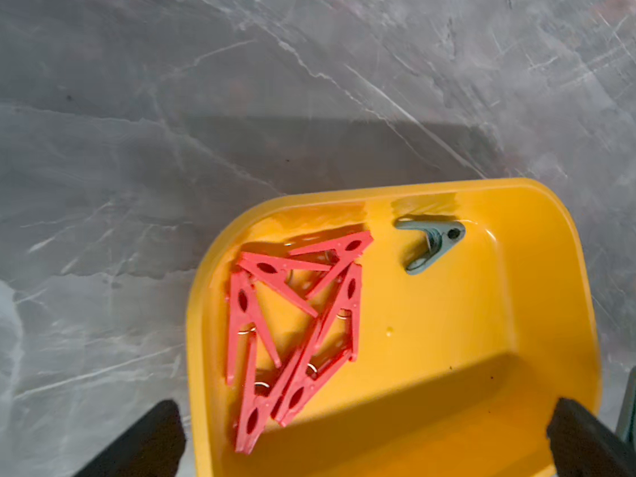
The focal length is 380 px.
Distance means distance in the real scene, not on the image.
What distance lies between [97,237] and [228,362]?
90 mm

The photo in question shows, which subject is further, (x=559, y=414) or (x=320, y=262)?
(x=320, y=262)

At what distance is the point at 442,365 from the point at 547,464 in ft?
0.263

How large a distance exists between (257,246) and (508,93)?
0.856 ft

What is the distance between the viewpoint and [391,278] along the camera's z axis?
25.9 centimetres

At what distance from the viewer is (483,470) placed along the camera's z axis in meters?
0.210

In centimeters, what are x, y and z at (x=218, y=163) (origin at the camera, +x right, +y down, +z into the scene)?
(-5.8, -4.3, 23.5)

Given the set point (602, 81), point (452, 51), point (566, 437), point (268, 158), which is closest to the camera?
point (566, 437)

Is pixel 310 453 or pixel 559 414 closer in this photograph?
pixel 559 414

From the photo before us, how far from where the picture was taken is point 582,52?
0.357 meters

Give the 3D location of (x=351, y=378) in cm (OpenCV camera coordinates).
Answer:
(2.3, 8.1, 24.5)

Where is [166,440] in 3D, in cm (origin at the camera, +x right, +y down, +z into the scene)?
(-3.3, 4.3, 9.7)

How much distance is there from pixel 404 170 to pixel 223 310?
6.00 inches

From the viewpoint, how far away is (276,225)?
0.656ft

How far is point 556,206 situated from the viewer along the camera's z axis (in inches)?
8.82

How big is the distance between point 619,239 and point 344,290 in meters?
0.316

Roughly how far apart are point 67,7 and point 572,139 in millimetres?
407

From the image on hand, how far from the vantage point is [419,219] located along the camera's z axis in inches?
10.30

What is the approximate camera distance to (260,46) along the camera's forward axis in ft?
0.814

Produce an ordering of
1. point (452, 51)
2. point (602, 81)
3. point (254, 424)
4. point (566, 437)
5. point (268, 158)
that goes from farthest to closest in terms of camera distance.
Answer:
point (602, 81) → point (452, 51) → point (268, 158) → point (254, 424) → point (566, 437)

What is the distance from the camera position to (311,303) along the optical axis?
23.4cm

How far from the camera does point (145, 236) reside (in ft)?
0.726

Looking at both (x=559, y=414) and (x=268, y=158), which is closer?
(x=559, y=414)
